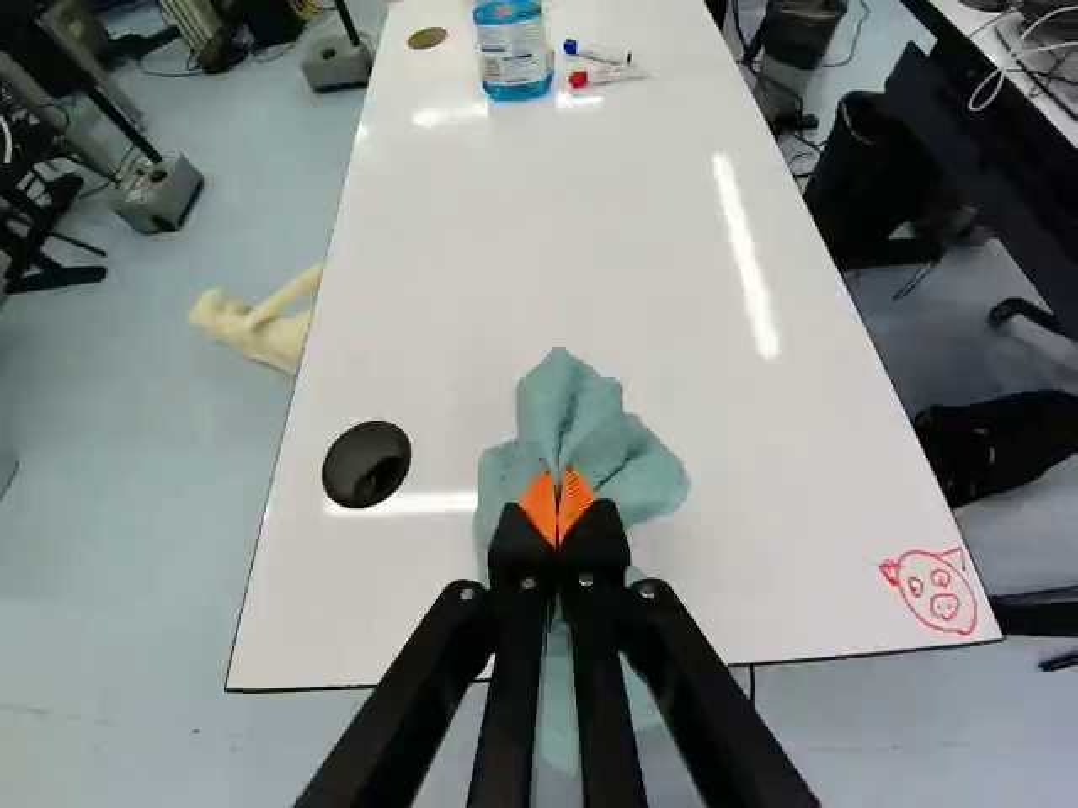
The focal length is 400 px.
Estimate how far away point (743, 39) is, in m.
1.620
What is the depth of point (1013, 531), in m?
0.991
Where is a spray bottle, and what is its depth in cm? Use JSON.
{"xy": [514, 47], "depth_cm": 55.2}
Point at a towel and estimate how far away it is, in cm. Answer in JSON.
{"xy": [581, 418], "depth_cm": 20.3}
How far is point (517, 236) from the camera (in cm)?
48.5
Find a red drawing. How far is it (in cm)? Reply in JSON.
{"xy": [939, 593], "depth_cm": 29.2}
